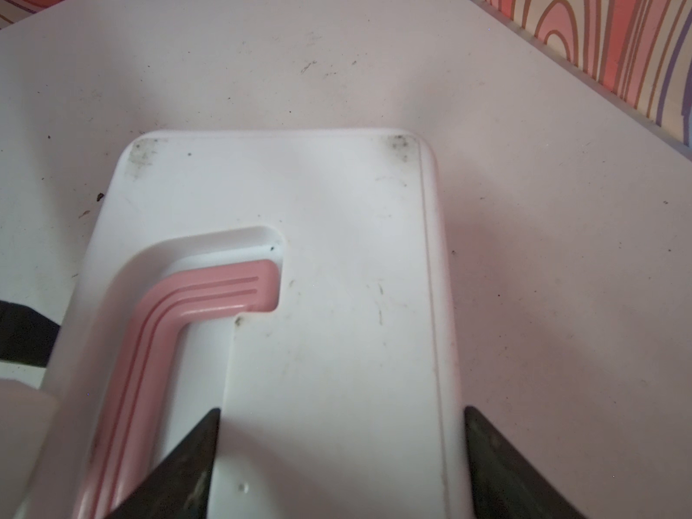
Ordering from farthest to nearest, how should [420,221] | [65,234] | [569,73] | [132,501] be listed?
[569,73] > [65,234] > [420,221] > [132,501]

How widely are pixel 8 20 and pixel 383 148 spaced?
0.62 m

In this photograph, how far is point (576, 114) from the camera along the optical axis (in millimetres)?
283

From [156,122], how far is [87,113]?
8.3 centimetres

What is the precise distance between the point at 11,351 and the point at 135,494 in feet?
0.40

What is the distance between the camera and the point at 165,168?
11.5 cm

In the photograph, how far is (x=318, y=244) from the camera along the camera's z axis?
0.10m

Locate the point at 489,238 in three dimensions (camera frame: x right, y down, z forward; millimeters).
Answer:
(117, -16, 242)

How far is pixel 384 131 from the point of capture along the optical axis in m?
0.12

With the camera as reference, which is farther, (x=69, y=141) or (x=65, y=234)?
(x=69, y=141)

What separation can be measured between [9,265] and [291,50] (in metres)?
0.34

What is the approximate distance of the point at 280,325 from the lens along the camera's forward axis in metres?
0.09

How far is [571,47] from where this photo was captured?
1.059 ft

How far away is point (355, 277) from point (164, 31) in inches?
16.84

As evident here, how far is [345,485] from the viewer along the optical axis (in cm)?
7.6

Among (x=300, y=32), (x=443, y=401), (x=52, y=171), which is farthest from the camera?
(x=300, y=32)

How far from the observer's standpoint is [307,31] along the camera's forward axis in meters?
0.34

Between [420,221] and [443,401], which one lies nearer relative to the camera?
[443,401]

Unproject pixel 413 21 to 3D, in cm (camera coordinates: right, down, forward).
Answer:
(7.7, -25.8, 33.7)

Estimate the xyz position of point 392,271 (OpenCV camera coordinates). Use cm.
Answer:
(1.5, 0.4, 9.9)

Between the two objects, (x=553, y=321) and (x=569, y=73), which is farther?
(x=569, y=73)

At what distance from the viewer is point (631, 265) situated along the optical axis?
0.23 metres

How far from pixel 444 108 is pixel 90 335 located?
0.31 meters
